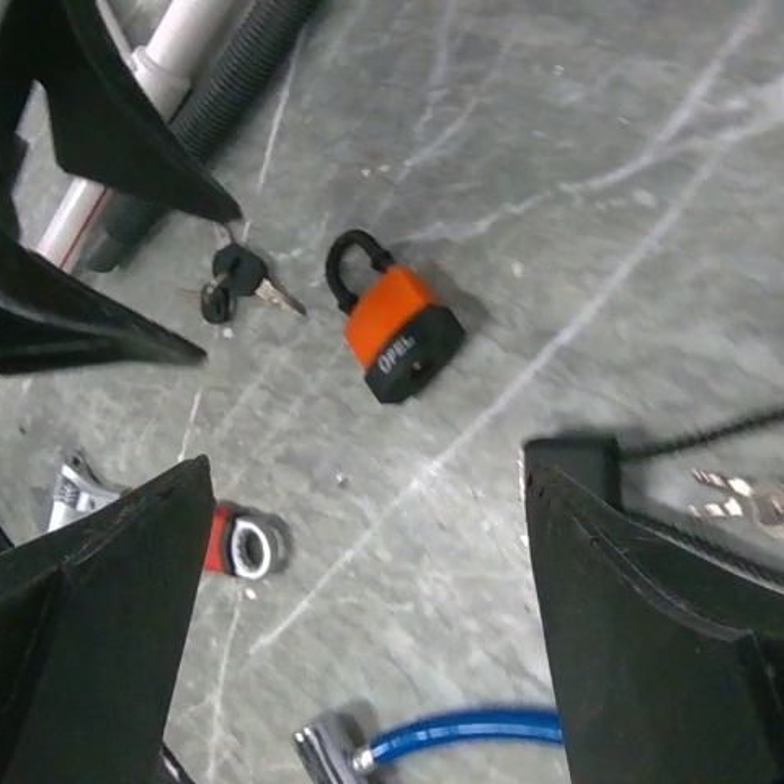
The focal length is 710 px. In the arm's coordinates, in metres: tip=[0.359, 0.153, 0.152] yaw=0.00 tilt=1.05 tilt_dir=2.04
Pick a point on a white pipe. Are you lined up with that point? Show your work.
White pipe: pixel (165, 61)
Where the gripper would land if lowered straight down: (602, 447)
Error right in the image ≈ -0.235 m
Error up in the image ≈ 0.199 m
Image right, in the arm's axes = (cos(yaw), sin(yaw)) = (cos(0.00), sin(0.00)) = (1.000, 0.000)
Image up, in the arm's axes = (-sin(yaw), cos(yaw)) = (0.000, 1.000)
Move = error right · image right + error up · image up = -0.235 · (1.000, 0.000) + 0.199 · (0.000, 1.000) = (-0.235, 0.199) m
Target = tip + move = (0.359, 0.153) + (-0.235, 0.199) = (0.124, 0.352) m
Distance to move = √((-0.235)² + 0.199²) = 0.308 m
Lined up (within 0.02 m)? 0.308 ≥ 0.02, so no
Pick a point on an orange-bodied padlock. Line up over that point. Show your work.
Orange-bodied padlock: pixel (407, 334)
Where the gripper would land if lowered straight down: (602, 447)
Error right in the image ≈ -0.078 m
Error up in the image ≈ 0.043 m
Image right, in the arm's axes = (cos(yaw), sin(yaw)) = (cos(0.00), sin(0.00)) = (1.000, 0.000)
Image up, in the arm's axes = (-sin(yaw), cos(yaw)) = (0.000, 1.000)
Move = error right · image right + error up · image up = -0.078 · (1.000, 0.000) + 0.043 · (0.000, 1.000) = (-0.078, 0.043) m
Target = tip + move = (0.359, 0.153) + (-0.078, 0.043) = (0.281, 0.196) m
Distance to move = √((-0.078)² + 0.043²) = 0.089 m
Lined up before moving (within 0.02 m)? 0.089 ≥ 0.02, so no
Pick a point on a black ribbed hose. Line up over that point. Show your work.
Black ribbed hose: pixel (229, 90)
Where the gripper would land if lowered straight down: (602, 447)
Error right in the image ≈ -0.190 m
Error up in the image ≈ 0.173 m
Image right, in the arm's axes = (cos(yaw), sin(yaw)) = (cos(0.00), sin(0.00)) = (1.000, 0.000)
Image up, in the arm's axes = (-sin(yaw), cos(yaw)) = (0.000, 1.000)
Move = error right · image right + error up · image up = -0.190 · (1.000, 0.000) + 0.173 · (0.000, 1.000) = (-0.190, 0.173) m
Target = tip + move = (0.359, 0.153) + (-0.190, 0.173) = (0.169, 0.326) m
Distance to move = √((-0.190)² + 0.173²) = 0.257 m
Lined up before moving (within 0.02 m)? 0.257 ≥ 0.02, so no
